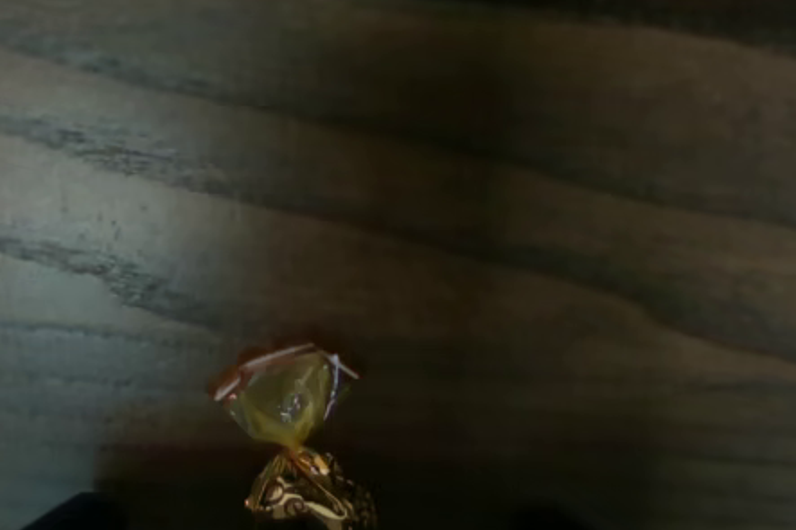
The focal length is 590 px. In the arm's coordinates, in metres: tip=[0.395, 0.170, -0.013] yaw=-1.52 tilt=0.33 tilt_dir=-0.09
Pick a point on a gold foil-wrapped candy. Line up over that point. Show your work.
Gold foil-wrapped candy: at (290, 514)
Where the gripper would land: (321, 499)
Offset right in the image ~ -0.005 m
Offset up in the image ~ 0.003 m
Image right, in the arm's axes = (cos(yaw), sin(yaw)) = (cos(-1.52), sin(-1.52)) = (0.051, -0.999)
Image up, in the arm's axes = (-sin(yaw), cos(yaw)) = (0.999, 0.051)
Move = offset right * image right + offset up * image up = -0.005 * (0.051, -0.999) + 0.003 * (0.999, 0.051) = (0.003, 0.005) m
Target = tip + move = (0.395, 0.170) + (0.003, 0.005) = (0.398, 0.175) m
Length of the move = sqrt(0.003**2 + 0.005**2) = 0.006 m
Lined up already (within 0.02 m)? 0.006 < 0.02, so yes
